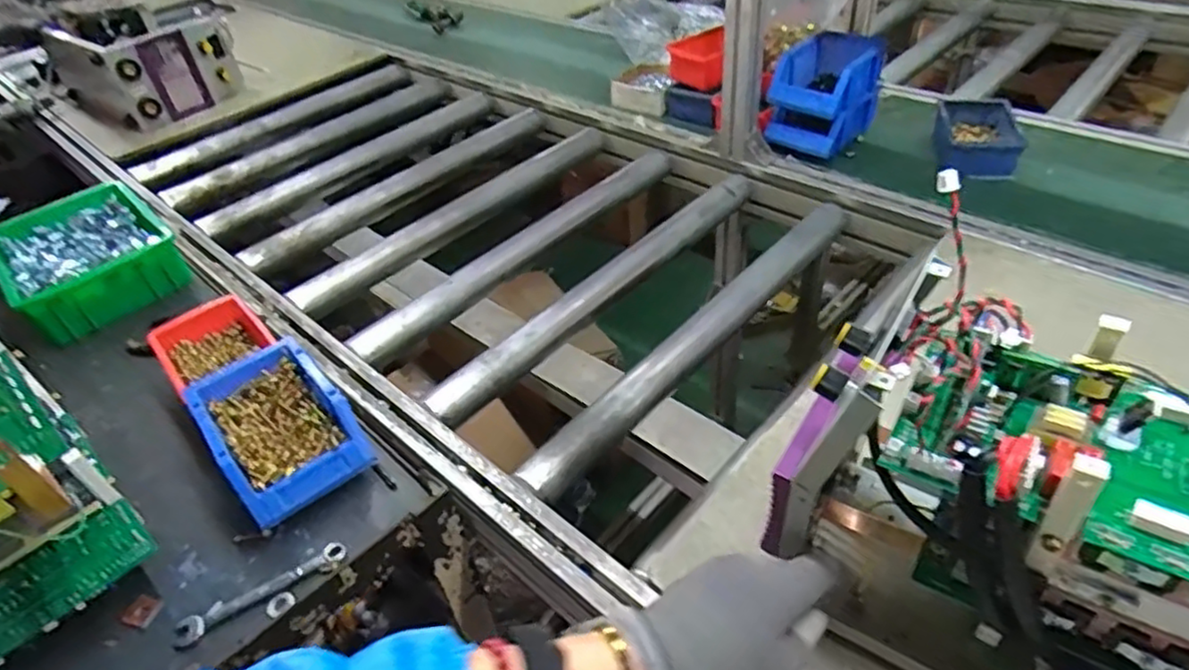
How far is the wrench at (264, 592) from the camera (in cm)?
52.6
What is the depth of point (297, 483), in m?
0.572
